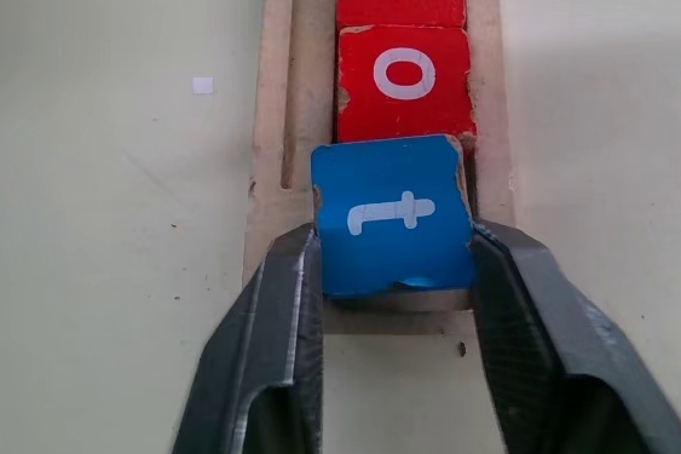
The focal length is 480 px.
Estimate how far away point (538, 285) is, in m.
0.069
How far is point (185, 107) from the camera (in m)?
0.123
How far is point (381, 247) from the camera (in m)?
0.095
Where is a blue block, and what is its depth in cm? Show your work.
Pixel: (393, 214)
Edge pixels: (316, 222), (466, 210)
Size in the image = sqrt((466 - 316)^2 + (222 - 210)^2) = 150 px
True size: about 3.0 cm
Distance = focal length * true size / size in the image = 480 * 3.0 / 150 = 9.6 cm
